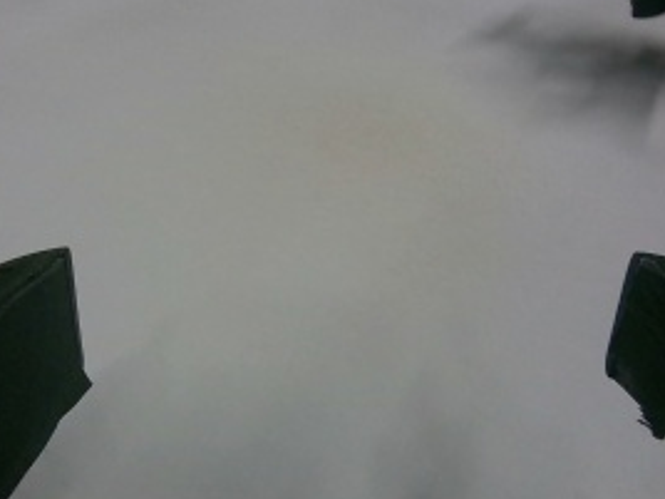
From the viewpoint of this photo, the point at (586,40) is 16.9 inches away.
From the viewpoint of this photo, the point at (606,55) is 16.2 inches away.
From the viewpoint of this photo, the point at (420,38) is 15.8 inches away.
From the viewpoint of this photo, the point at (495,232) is 9.7 inches away.
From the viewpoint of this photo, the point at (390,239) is 9.2 inches away.
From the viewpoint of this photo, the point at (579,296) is 8.8 inches away.
